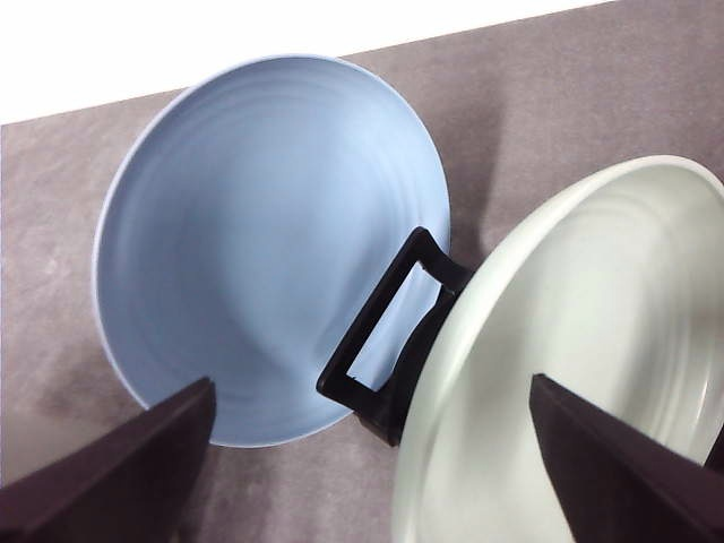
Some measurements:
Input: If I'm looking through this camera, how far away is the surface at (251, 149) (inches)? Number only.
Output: 9.8
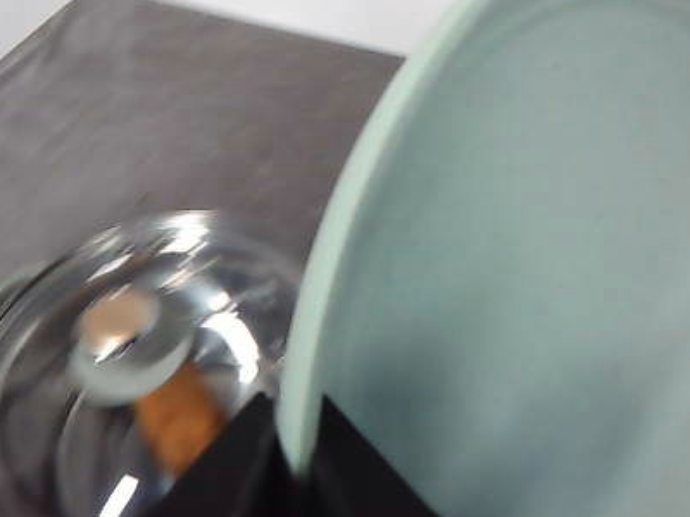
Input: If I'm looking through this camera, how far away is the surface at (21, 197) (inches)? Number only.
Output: 30.8
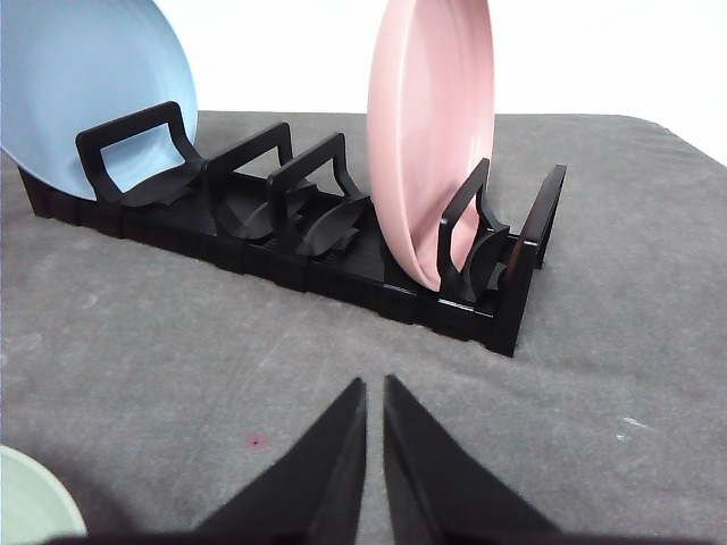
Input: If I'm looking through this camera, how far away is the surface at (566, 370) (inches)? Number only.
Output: 11.7
